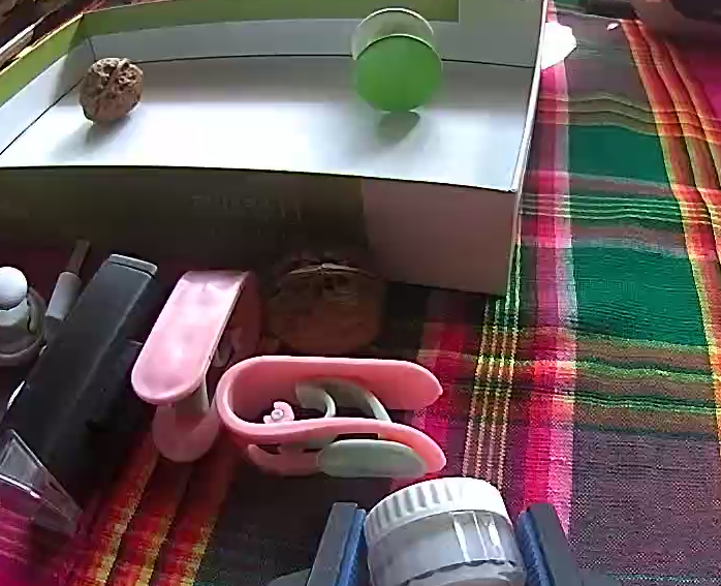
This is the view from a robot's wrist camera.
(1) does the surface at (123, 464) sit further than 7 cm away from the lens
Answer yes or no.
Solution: yes
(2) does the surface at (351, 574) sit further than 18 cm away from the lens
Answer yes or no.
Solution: no
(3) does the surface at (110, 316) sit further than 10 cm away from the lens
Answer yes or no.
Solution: yes
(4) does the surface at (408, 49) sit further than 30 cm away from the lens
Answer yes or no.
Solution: no
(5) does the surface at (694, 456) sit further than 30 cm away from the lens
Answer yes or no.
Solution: no
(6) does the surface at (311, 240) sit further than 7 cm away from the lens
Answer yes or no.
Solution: yes
